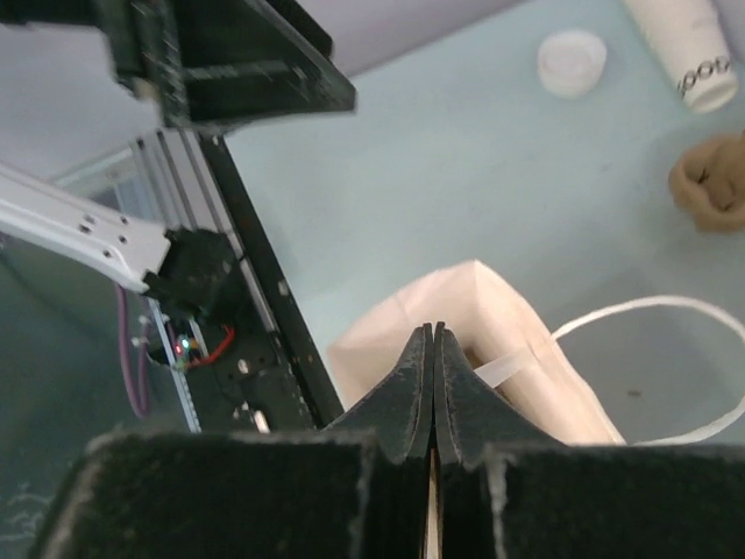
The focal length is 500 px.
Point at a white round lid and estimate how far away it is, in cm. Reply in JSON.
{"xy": [573, 52], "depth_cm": 69.5}
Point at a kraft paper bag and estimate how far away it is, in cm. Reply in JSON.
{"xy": [463, 297], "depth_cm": 35.3}
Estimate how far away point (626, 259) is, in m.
0.61
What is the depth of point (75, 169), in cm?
71.2
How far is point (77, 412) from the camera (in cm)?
57.9
